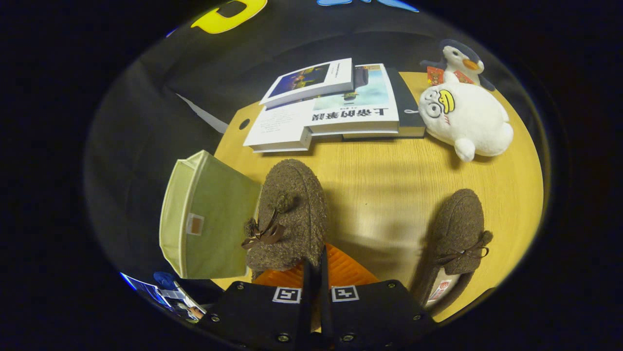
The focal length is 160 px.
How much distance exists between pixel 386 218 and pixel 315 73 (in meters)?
0.402

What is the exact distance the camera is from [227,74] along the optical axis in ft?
1.462

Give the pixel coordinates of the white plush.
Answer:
(467,122)

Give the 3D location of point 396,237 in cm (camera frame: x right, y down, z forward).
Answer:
(12.6, 10.1, 21.6)

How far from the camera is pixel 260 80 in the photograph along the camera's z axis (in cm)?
49.2

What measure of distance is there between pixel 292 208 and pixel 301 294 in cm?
8.1

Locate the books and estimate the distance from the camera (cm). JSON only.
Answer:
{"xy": [335, 107], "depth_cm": 26.9}

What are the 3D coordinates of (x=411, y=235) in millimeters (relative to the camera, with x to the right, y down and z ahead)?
(148, 97, 207)

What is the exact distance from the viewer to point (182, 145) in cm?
66.7

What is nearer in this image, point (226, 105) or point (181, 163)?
point (181, 163)

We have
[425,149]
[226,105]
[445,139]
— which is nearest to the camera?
[445,139]

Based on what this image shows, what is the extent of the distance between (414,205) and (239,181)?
0.326 meters

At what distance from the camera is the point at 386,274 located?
19.9cm

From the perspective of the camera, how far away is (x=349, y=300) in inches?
2.14

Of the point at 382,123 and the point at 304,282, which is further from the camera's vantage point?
the point at 382,123

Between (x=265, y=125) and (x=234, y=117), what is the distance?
43.7 centimetres

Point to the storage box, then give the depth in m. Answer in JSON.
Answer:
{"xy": [210, 215], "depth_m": 0.227}

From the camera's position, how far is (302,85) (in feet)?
1.005

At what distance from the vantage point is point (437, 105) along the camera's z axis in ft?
0.563

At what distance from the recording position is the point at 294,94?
307mm
